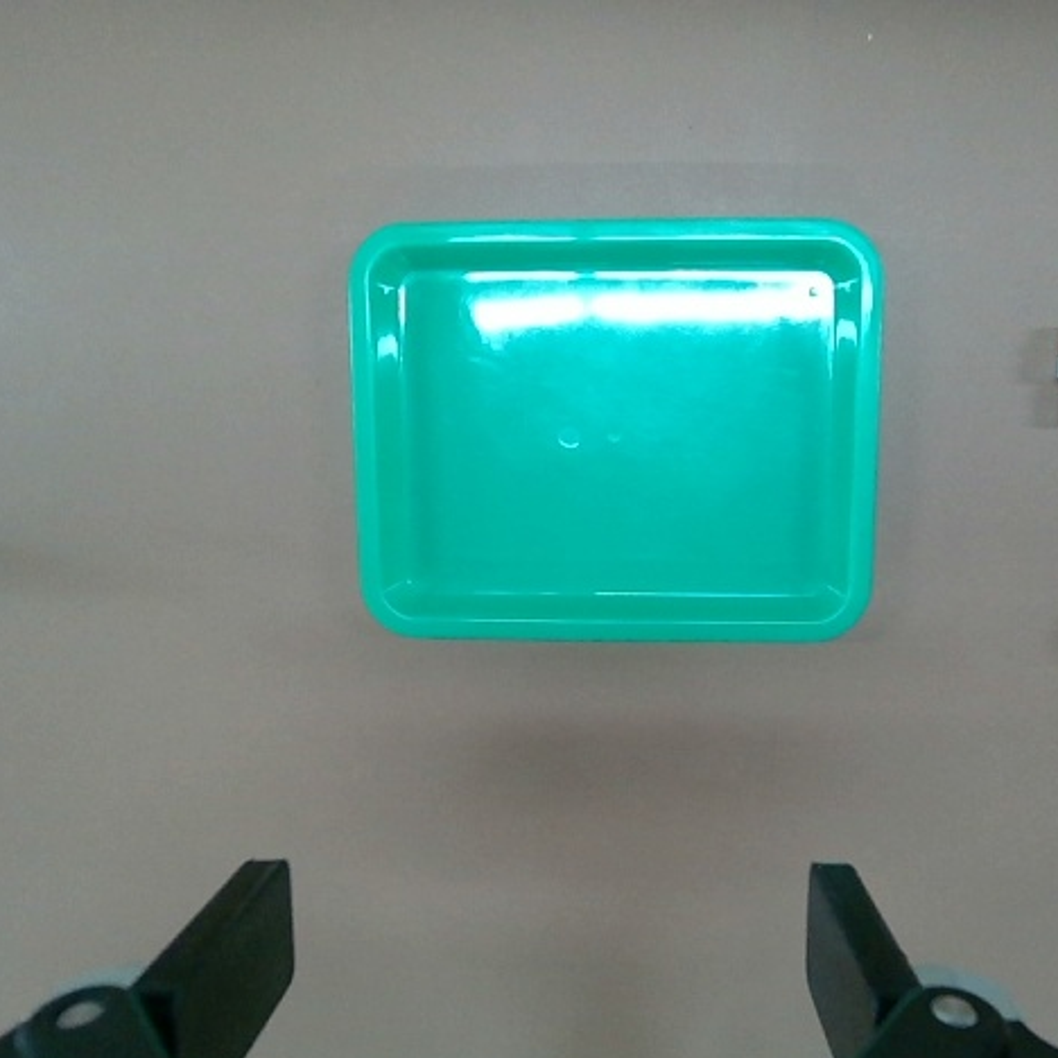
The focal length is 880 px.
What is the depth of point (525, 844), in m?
0.626
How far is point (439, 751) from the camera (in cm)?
61.9
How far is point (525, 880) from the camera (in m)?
0.630
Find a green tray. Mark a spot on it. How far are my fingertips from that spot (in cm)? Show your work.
Where the fingertips would meet: at (553, 883), depth: about 16.4 cm
Green tray: at (618, 417), depth: about 58.0 cm
Forward = object depth - fingertip depth = 58.0 - 16.4 = 41.6 cm
Right of the fingertips: about 1.7 cm
Down from the fingertips: about -15.2 cm
Total distance = sqrt(forward^2 + right^2 + down^2) = sqrt(41.6^2 + 1.7^2 + (-15.2)^2) = 44.3 cm
